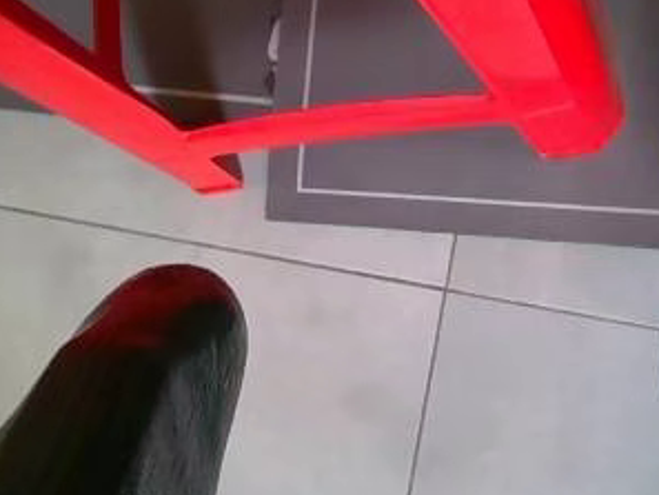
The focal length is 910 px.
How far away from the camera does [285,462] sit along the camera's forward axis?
69.0cm

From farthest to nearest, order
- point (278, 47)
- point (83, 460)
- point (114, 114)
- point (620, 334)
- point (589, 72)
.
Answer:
point (278, 47)
point (620, 334)
point (114, 114)
point (589, 72)
point (83, 460)

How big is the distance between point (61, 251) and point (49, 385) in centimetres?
74.8

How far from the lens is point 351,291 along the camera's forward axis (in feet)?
2.22

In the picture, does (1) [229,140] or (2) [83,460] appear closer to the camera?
(2) [83,460]

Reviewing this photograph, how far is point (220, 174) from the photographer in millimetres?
679

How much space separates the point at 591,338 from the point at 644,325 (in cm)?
3.8

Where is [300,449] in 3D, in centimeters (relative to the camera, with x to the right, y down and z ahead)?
(-2.2, 15.4, 68.6)

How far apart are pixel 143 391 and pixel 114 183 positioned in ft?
2.37

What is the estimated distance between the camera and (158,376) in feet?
0.24

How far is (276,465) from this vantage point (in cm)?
69.3

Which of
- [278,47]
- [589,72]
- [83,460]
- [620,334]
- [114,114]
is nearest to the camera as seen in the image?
[83,460]

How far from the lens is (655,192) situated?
1.983ft

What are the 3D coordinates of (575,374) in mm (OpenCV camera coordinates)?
(174, 90, 622)

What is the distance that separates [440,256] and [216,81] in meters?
0.23

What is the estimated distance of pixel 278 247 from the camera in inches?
27.51

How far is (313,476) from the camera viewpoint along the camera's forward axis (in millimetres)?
683

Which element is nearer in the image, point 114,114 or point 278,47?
point 114,114

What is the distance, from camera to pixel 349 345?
675 mm

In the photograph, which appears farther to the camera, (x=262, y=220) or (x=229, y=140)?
(x=262, y=220)

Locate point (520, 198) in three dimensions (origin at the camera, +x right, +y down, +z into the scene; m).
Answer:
(0.137, -0.035, 0.636)

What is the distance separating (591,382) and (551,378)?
28mm

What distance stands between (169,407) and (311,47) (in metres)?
0.64
